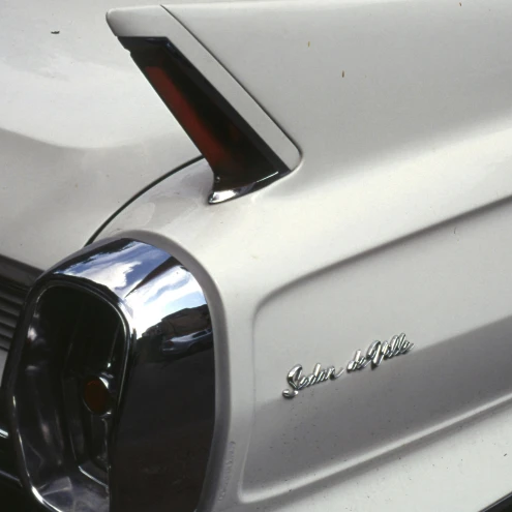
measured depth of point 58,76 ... 2.04 m.
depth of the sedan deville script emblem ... 1.81 m.
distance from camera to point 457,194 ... 1.88 m.
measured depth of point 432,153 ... 1.88 m.
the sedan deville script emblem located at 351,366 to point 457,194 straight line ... 0.27 m.
